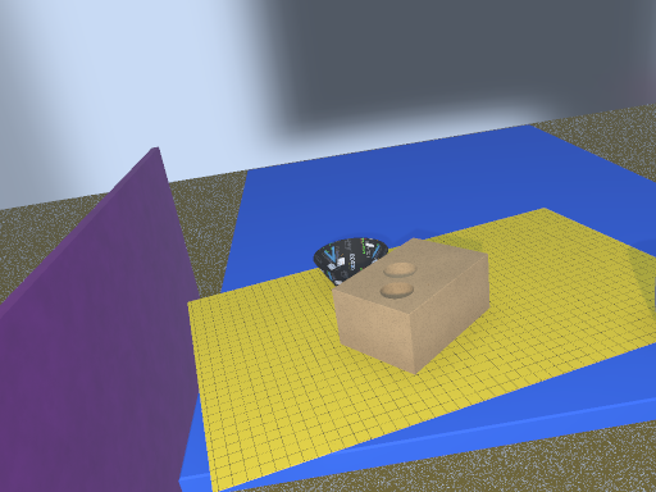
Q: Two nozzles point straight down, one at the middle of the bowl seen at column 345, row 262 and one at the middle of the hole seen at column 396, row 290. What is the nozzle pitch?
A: 0.20 m.
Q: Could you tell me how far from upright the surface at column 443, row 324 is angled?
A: 0 deg.
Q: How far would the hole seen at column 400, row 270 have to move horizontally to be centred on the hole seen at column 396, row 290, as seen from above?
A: 0.05 m.
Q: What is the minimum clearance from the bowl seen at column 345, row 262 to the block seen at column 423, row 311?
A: 0.04 m.
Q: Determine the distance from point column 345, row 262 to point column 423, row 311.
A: 0.28 m.
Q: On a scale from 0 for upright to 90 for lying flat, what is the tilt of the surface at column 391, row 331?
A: 0 deg.
